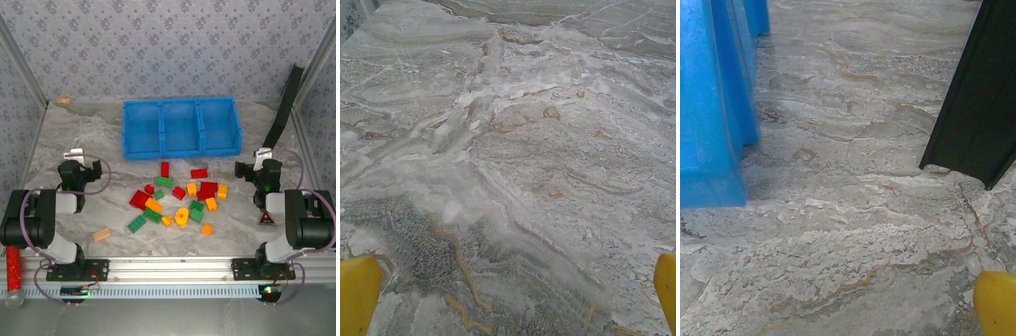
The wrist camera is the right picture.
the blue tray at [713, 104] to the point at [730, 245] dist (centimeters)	8.0
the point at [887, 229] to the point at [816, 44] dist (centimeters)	18.6
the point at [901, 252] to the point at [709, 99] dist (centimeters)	11.6
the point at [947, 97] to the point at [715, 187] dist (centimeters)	11.9
